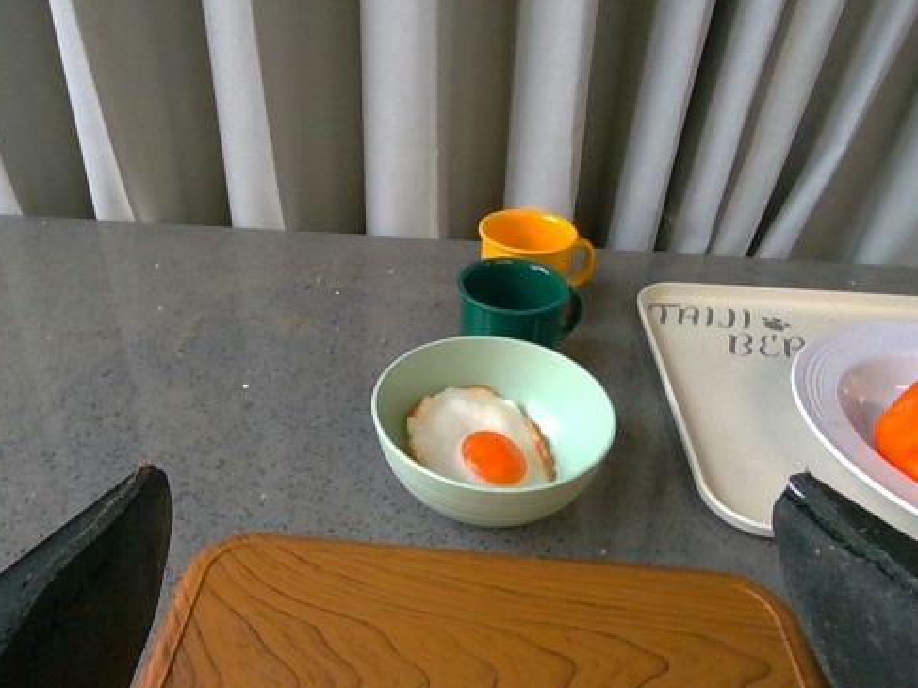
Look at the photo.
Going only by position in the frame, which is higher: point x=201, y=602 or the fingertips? The fingertips are higher in the frame.
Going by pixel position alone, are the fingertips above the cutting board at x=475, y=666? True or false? True.
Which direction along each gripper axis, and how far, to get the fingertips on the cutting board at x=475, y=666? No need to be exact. The displacement from the fingertips to the cutting board at x=475, y=666 in the end-effector frame is 1 inch to the right, 8 inches down and 5 inches forward.
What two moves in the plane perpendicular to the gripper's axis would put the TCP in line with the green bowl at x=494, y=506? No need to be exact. Aligning the claw with the green bowl at x=494, y=506 in gripper coordinates takes 1 inch right and 7 inches down.
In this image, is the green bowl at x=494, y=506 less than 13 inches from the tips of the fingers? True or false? True.
